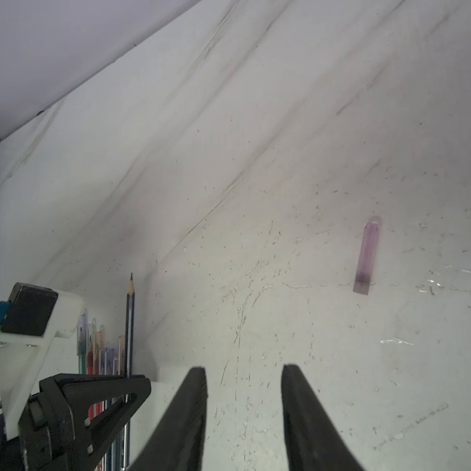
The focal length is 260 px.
Say whether the loose pink cover near [366, 257] is less than 3 inches from the pincer tips.
(a) Yes
(b) No
(b) No
